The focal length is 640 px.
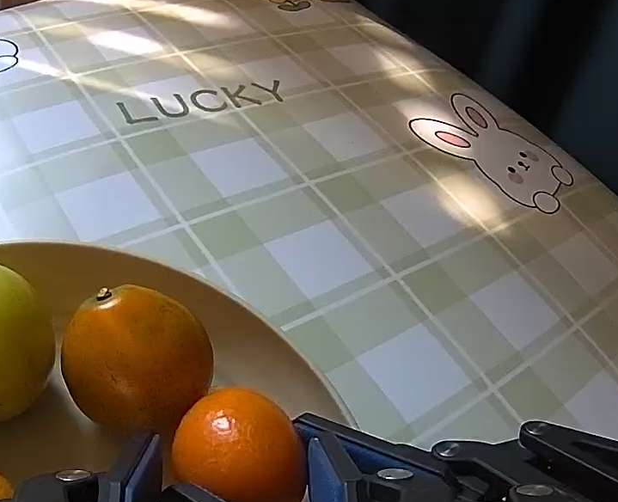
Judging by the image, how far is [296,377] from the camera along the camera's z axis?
0.621 feet

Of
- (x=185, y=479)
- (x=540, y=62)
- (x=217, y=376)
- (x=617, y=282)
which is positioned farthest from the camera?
(x=540, y=62)

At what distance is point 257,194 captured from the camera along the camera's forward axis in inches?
10.90

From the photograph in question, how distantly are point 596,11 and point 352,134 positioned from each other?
20.0 cm

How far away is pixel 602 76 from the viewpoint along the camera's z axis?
1.227ft

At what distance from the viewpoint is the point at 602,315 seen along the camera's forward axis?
279 millimetres

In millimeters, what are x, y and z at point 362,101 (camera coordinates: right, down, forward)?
(30, -82, 348)

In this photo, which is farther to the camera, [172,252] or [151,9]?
[151,9]

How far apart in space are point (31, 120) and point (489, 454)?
0.24m

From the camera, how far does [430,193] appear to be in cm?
30.6

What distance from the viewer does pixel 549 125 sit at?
428 mm

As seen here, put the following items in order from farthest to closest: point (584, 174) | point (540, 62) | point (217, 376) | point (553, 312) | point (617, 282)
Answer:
point (540, 62) → point (584, 174) → point (617, 282) → point (553, 312) → point (217, 376)

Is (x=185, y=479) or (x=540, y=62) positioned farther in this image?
(x=540, y=62)

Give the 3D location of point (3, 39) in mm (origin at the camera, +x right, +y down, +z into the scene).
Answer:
(-170, -124, 322)

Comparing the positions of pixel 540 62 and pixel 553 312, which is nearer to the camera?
pixel 553 312

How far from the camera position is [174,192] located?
0.874 feet

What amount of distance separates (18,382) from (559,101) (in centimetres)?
38.7

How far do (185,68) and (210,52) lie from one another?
25 millimetres

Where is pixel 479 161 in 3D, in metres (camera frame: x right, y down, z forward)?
(0.092, -0.049, 0.337)

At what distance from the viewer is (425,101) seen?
0.37 m

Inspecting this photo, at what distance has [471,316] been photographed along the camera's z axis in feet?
0.84

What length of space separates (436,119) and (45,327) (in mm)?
256

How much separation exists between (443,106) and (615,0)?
0.448 ft
